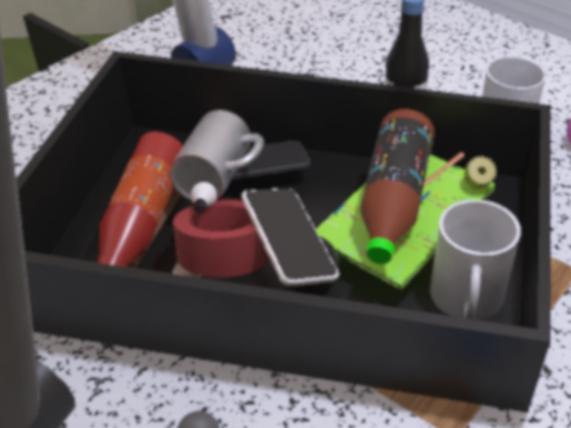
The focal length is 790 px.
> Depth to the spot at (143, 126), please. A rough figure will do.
~119 cm
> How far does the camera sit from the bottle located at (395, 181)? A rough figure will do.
~90 cm
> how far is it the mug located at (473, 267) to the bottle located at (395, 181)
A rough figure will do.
~14 cm
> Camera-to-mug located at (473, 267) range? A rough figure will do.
~83 cm
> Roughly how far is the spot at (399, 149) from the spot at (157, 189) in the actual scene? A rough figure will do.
~29 cm
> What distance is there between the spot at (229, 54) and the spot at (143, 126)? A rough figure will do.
~17 cm
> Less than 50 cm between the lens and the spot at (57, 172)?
No
